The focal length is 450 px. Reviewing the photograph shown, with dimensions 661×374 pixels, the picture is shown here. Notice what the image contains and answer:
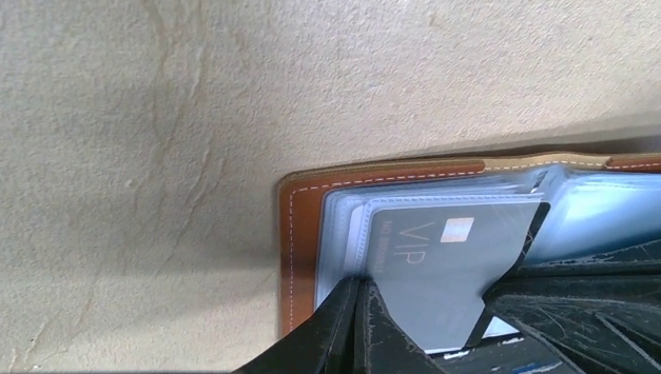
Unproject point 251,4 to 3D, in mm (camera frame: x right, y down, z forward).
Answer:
(-14, -32, 83)

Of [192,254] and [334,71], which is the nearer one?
[334,71]

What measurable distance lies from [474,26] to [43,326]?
0.453 ft

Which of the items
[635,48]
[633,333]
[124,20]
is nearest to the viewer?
[124,20]

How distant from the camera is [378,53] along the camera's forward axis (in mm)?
97

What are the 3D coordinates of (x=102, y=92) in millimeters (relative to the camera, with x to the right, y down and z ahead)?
(-41, -17, 88)

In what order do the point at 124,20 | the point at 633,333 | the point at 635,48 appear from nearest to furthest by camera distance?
the point at 124,20 < the point at 635,48 < the point at 633,333

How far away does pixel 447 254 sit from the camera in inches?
5.52

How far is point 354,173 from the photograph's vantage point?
0.119m

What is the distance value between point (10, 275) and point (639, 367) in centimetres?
19.0

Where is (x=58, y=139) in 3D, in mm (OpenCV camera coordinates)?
(-51, -9, 92)

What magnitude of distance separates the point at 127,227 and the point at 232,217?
0.024 metres

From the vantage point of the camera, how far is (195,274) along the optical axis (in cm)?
13.5

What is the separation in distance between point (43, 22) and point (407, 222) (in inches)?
3.61

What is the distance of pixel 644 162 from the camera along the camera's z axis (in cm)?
14.0

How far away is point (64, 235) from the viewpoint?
0.110 meters

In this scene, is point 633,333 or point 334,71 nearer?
point 334,71

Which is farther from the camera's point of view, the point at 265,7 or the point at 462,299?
the point at 462,299

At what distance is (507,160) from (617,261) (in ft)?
0.185

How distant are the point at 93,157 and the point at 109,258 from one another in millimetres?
34

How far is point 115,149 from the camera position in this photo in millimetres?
97

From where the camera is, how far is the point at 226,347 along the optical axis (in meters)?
0.173

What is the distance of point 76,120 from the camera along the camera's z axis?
9.1 centimetres
